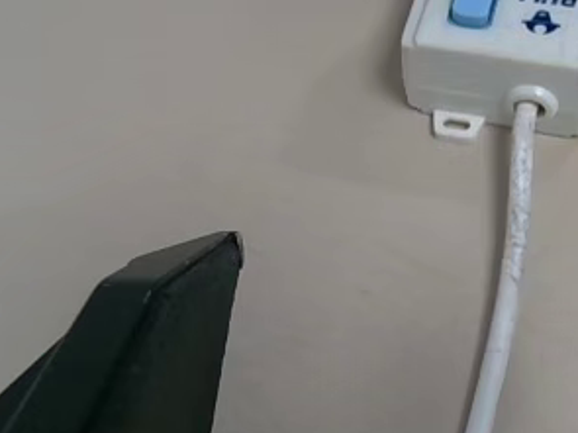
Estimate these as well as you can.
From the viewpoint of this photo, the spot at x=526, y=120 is 0.214 metres away.
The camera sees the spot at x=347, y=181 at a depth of 0.237 metres.
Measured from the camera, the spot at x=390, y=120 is 0.244 metres away.
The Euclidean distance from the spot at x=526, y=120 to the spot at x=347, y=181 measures 0.057 metres.
